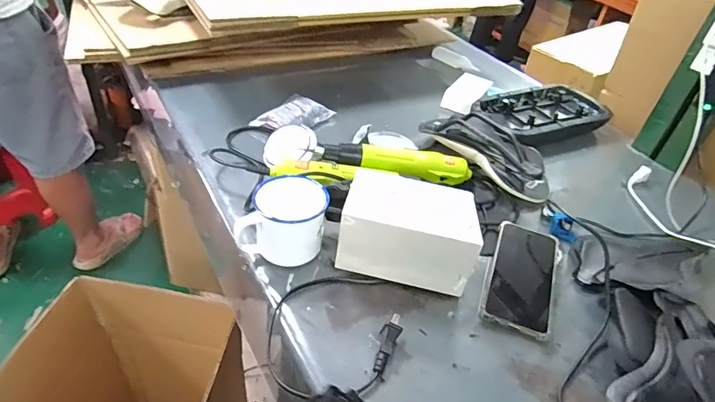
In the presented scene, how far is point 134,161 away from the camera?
1.935m

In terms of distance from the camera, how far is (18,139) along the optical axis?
1195 mm

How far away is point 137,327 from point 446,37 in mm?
989

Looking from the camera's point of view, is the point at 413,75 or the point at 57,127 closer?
the point at 413,75

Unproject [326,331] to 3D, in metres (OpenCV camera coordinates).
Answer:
(-0.033, 0.142, 0.498)

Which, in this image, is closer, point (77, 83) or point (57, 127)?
point (57, 127)

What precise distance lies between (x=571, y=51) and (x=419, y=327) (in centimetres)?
213.4

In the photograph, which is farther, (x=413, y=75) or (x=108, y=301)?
(x=413, y=75)

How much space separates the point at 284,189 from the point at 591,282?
0.404 metres

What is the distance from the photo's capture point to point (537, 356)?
50.7 centimetres

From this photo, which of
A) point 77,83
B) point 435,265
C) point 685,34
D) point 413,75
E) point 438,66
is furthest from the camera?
point 77,83

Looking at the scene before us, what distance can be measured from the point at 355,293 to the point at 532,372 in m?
0.211

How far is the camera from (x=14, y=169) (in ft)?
5.059

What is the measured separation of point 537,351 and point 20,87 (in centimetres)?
127.2

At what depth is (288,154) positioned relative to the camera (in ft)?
2.223

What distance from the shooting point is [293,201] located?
1.793ft

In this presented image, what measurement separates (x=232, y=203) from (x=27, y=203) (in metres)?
1.341

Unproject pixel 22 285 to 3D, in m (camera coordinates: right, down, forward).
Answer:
(-1.053, 0.266, 1.444)

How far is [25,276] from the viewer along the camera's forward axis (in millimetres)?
1460

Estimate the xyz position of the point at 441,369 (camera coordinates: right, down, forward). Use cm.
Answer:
(8.8, 17.6, 48.0)

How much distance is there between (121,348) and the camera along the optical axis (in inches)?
36.41

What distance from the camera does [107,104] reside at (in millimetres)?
1956

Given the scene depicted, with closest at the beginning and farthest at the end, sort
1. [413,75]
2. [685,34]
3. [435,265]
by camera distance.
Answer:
1. [435,265]
2. [685,34]
3. [413,75]
